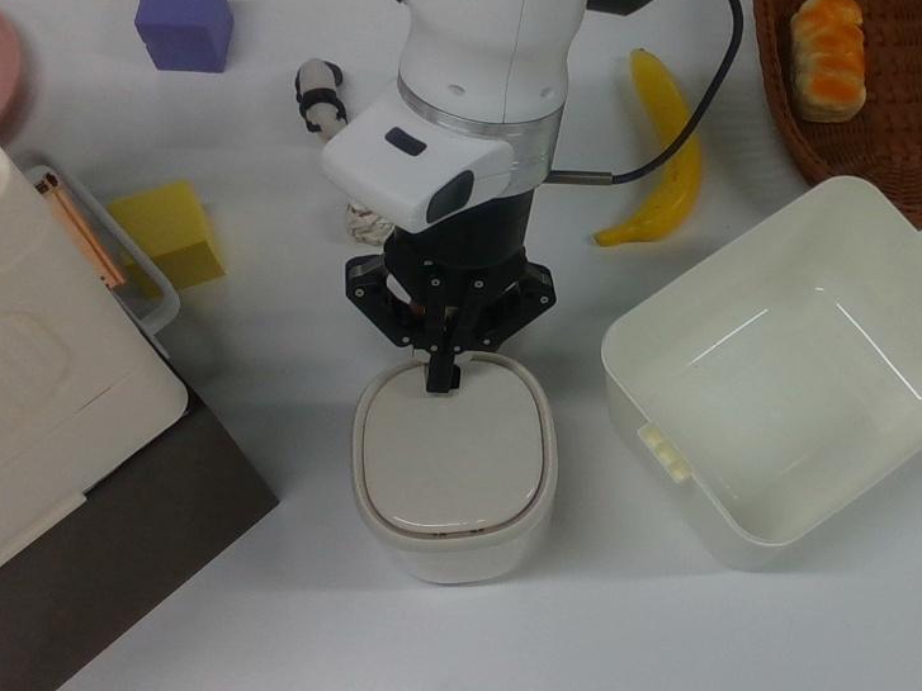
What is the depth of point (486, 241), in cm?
61.2
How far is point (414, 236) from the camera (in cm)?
61.8
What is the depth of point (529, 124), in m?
0.559
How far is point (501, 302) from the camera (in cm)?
70.3
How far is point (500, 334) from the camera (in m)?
0.695
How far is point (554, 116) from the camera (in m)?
0.574
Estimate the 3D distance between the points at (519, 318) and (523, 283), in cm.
2.4
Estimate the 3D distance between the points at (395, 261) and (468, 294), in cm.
4.7
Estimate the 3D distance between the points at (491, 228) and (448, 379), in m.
0.147
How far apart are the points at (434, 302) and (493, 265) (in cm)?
5.5
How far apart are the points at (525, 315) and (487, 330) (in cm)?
2.9
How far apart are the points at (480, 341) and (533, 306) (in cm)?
4.6
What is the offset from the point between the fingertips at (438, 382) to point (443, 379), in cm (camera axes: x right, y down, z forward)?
0.5, -0.2, -1.1
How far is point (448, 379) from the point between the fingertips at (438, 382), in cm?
1.9
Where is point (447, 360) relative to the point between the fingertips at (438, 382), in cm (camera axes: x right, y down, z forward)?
0.9, -1.5, -2.7
